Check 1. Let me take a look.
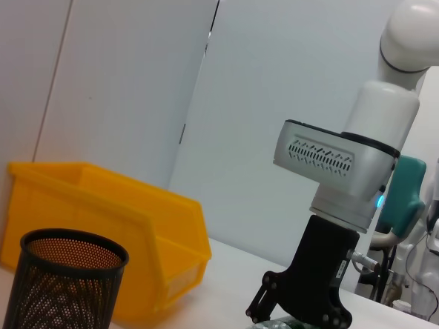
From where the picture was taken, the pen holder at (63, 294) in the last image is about 323 mm away.
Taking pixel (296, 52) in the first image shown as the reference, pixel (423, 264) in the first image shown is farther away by 944 mm.
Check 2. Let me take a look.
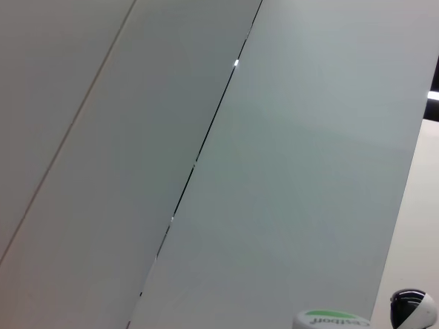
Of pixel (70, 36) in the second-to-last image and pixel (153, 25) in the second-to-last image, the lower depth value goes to pixel (70, 36) in the second-to-last image.
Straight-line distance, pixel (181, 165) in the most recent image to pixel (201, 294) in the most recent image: 247 mm.
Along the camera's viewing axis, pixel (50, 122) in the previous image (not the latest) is 544 mm out.
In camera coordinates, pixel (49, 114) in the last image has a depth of 496 mm.
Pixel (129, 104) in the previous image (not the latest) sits 698 mm from the camera.
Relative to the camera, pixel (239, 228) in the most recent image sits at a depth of 874 mm.
